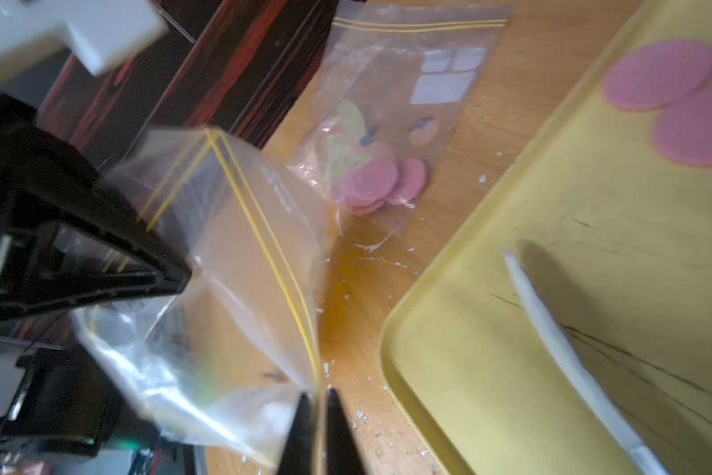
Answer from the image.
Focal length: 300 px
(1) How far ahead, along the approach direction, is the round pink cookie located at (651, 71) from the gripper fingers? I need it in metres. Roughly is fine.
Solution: 0.13 m ahead.
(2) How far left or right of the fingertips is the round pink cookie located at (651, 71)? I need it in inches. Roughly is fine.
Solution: I'd say 8 in right.
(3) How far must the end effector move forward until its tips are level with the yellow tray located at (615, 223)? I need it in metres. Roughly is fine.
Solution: Close to 0.08 m.
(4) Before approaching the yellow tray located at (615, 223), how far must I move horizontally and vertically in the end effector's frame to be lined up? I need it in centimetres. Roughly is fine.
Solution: Go 16 cm right and 2 cm up.
